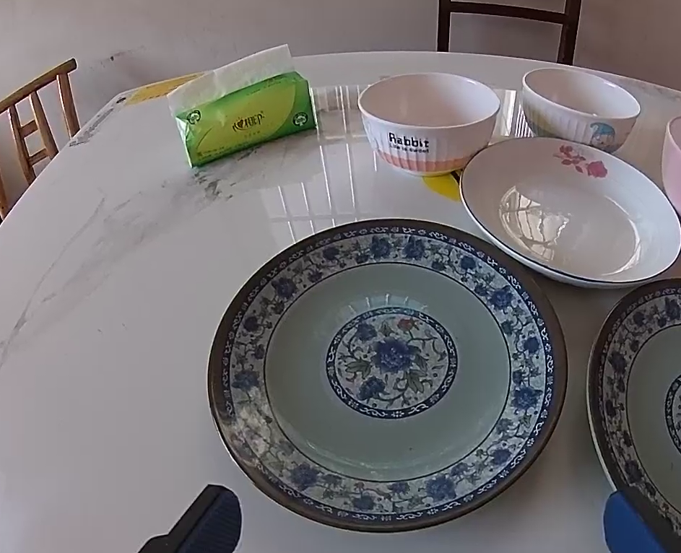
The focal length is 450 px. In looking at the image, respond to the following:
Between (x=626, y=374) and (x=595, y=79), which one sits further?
(x=595, y=79)

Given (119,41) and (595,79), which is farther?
(119,41)

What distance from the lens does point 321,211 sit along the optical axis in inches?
13.80

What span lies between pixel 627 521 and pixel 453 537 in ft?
0.412

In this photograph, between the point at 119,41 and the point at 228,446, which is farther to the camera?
the point at 119,41

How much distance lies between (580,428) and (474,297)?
0.101 metres

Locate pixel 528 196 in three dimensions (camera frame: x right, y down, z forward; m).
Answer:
(0.148, -0.069, 0.333)

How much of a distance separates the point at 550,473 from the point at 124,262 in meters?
0.357

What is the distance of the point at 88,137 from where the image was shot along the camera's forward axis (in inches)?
23.03

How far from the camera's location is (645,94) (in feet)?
1.585

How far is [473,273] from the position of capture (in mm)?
268

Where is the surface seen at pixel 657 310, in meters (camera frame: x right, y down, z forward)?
(0.198, 0.014, 0.228)

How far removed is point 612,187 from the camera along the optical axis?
319 mm

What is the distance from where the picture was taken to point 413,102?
0.379 metres

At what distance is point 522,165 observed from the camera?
0.341 m

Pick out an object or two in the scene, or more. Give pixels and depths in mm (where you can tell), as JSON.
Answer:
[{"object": "green tissue pack", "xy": [243, 122], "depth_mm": 408}, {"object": "white flowered plate", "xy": [573, 211], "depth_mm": 318}, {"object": "light wooden chair", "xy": [27, 122]}, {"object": "white marble table", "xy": [88, 320], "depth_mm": 317}, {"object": "cartoon bowl", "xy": [580, 110]}, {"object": "dark chair", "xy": [510, 12], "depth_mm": 884}]

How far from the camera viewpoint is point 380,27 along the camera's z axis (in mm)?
1039

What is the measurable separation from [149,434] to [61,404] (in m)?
0.092
